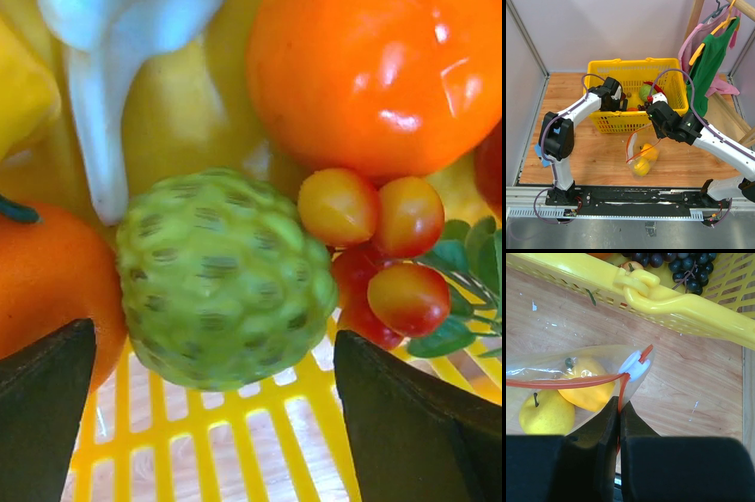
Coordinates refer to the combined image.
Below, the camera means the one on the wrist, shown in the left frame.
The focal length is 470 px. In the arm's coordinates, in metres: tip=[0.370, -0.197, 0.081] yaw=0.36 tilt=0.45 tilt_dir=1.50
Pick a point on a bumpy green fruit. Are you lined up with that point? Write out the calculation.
Bumpy green fruit: pixel (224, 276)
Spot straight below the gripper: (210, 332)
Error right in the picture: about 0.002 m
Error up in the picture: about 0.025 m
Picture right, in the arm's axes = (cos(yaw), sin(yaw)) = (cos(0.36), sin(0.36)) = (0.936, 0.352)
Picture up, in the arm's axes = (-sin(yaw), cos(yaw)) = (-0.352, 0.936)
Move = error right * picture right + error up * picture up = 0.002 * (0.936, 0.352) + 0.025 * (-0.352, 0.936) = (-0.007, 0.024) m
Target = tip + move = (0.370, -0.197) + (-0.007, 0.024) = (0.363, -0.173) m
Length of the move = sqrt((-0.007)^2 + 0.024^2) = 0.025 m
Lined up (within 0.02 m)? 0.025 >= 0.02, so no
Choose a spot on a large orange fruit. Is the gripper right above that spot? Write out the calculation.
Large orange fruit: pixel (385, 66)
Spot straight below the gripper: (210, 332)
Error right in the picture: about 0.046 m
Error up in the picture: about 0.078 m
Picture right, in the arm's axes = (cos(yaw), sin(yaw)) = (cos(0.36), sin(0.36)) = (0.936, 0.352)
Picture up, in the arm's axes = (-sin(yaw), cos(yaw)) = (-0.352, 0.936)
Move = error right * picture right + error up * picture up = 0.046 * (0.936, 0.352) + 0.078 * (-0.352, 0.936) = (0.016, 0.089) m
Target = tip + move = (0.370, -0.197) + (0.016, 0.089) = (0.386, -0.108) m
Length of the move = sqrt(0.016^2 + 0.089^2) = 0.090 m
Lined up (within 0.02 m)? 0.090 >= 0.02, so no
